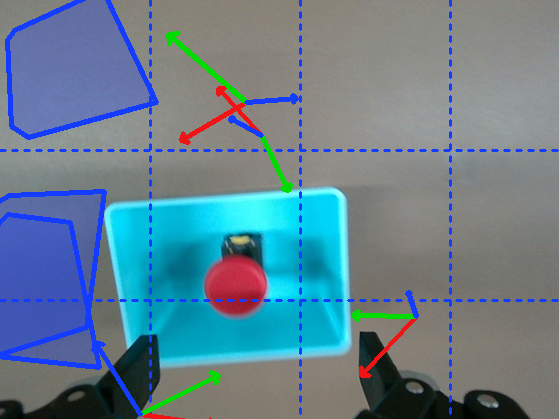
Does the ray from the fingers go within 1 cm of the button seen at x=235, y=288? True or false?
false

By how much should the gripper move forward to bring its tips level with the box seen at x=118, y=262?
around 4.7 cm

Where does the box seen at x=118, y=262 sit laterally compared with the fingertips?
left by 9.1 cm

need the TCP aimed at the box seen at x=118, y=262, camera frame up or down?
up

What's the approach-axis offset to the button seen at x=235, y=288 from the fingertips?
around 4.1 cm

